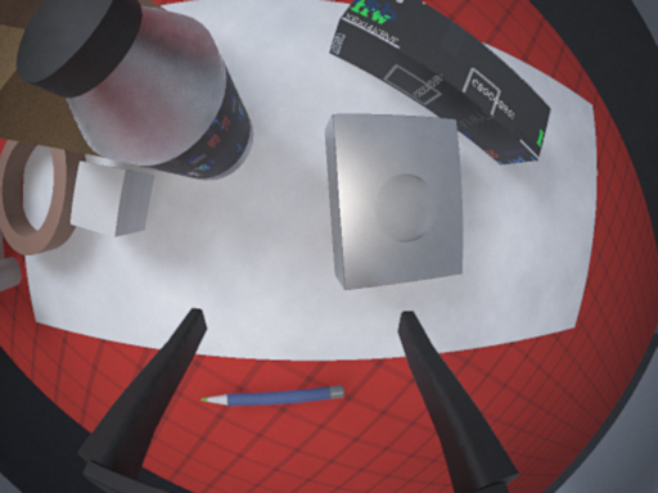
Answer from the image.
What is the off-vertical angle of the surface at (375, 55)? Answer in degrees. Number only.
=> 0
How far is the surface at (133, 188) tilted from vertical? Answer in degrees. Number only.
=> 0
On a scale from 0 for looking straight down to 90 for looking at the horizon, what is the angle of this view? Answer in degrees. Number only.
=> 12
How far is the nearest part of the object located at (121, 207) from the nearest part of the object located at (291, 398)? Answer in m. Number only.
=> 0.130
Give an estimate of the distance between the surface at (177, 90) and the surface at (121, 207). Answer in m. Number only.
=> 0.099
